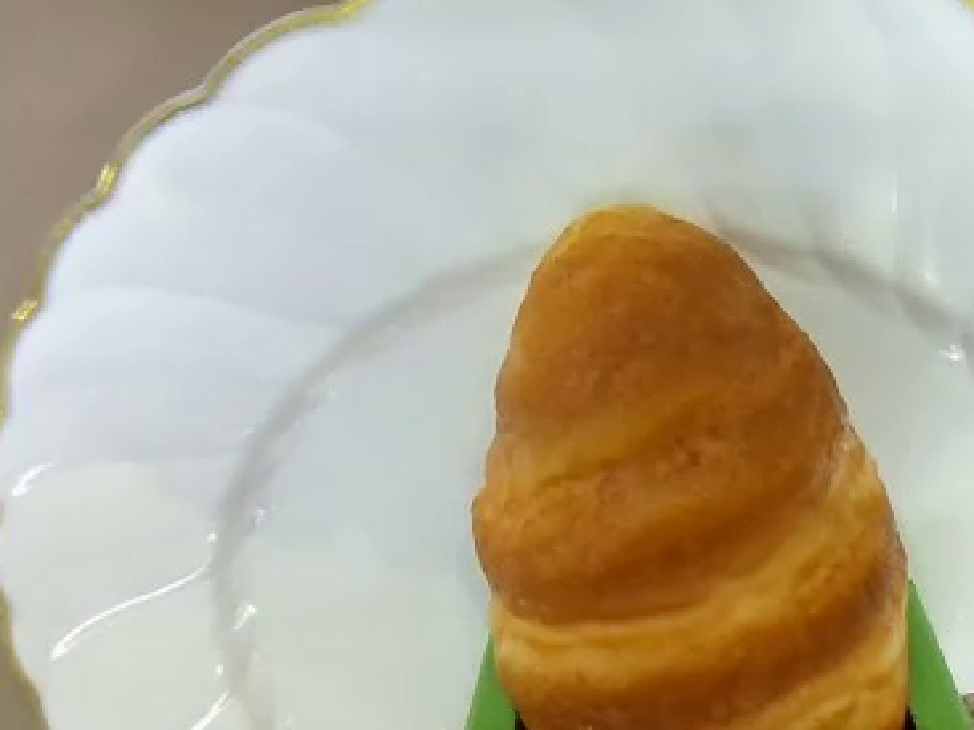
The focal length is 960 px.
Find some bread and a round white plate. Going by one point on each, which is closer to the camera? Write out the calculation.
Bread: at (686, 611), depth ≈ 10.7 cm
Round white plate: at (205, 428), depth ≈ 12.9 cm
Compare the depths: 10.7 < 12.9
Answer: bread
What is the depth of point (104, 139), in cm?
11.9
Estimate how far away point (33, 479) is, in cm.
12.8
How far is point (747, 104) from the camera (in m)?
0.112
